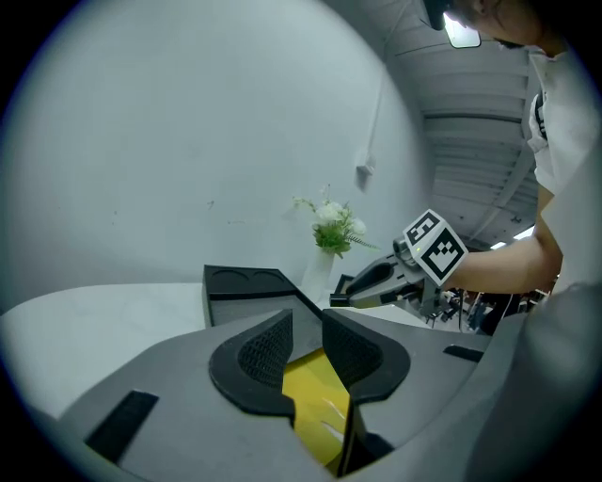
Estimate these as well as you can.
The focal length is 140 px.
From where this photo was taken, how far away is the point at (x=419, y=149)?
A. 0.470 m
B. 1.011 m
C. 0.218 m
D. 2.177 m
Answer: B.
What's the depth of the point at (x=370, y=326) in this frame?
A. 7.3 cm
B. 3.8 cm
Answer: A.
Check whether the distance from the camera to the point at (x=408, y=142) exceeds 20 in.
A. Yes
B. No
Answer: A.
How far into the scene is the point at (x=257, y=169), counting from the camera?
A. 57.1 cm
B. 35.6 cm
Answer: B.
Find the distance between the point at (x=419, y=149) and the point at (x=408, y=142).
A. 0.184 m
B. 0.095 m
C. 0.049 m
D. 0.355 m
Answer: D.
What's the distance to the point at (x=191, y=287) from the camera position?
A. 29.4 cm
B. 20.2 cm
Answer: A.
